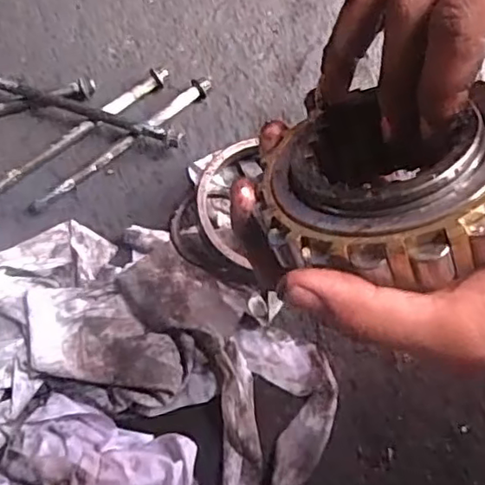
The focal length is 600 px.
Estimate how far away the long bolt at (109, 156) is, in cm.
56.0
